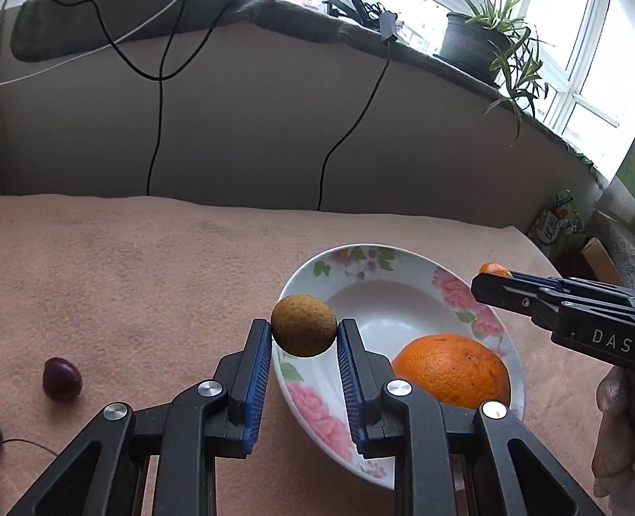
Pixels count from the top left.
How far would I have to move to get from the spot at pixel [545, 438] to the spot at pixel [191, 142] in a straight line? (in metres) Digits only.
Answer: 0.476
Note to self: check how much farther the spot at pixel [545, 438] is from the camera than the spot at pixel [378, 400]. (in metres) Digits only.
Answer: 0.096
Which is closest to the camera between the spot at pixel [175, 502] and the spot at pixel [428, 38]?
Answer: spot at pixel [175, 502]
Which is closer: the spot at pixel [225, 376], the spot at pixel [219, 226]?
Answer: spot at pixel [225, 376]
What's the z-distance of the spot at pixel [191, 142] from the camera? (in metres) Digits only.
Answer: 0.349
